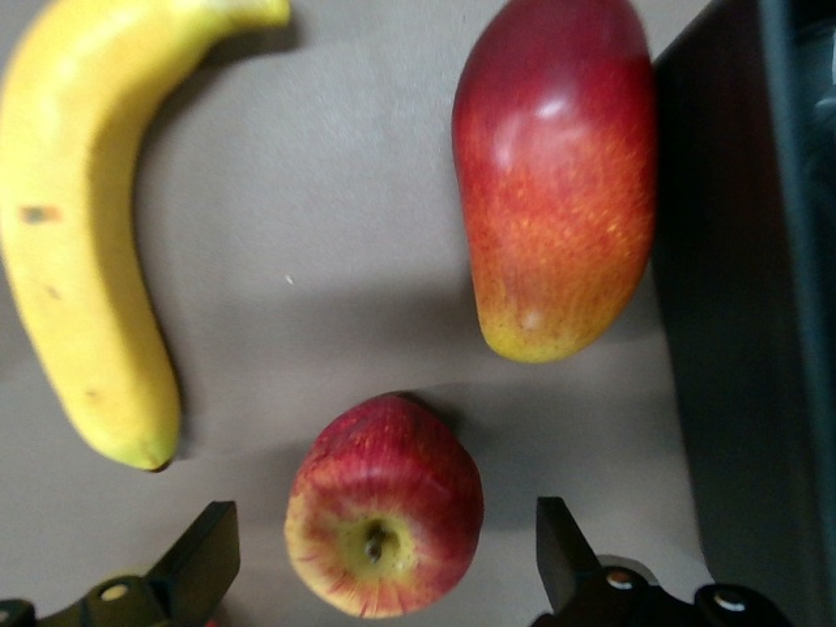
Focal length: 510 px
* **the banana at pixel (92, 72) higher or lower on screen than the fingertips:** Higher
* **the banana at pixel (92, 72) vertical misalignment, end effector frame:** Up by 5.6 inches
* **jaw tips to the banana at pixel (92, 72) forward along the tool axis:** 0.4 inches
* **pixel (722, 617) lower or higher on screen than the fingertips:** Lower
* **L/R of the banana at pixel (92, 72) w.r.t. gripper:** Left
